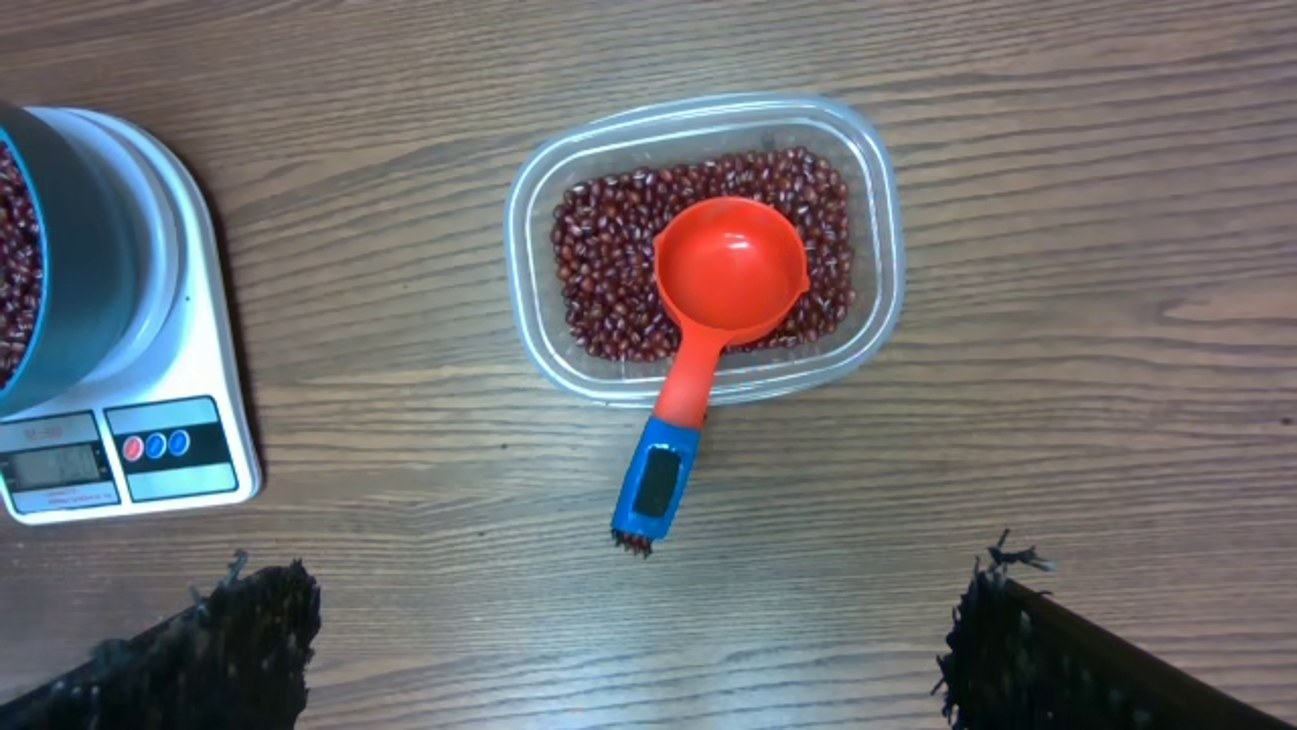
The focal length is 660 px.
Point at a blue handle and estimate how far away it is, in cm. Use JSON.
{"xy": [655, 483], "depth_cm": 25.6}
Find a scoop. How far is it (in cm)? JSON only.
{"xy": [732, 254], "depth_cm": 28.5}
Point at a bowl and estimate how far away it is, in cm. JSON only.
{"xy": [692, 130], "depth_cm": 26.7}
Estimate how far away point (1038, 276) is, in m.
0.321
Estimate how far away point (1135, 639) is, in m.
0.328
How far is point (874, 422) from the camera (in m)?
0.335
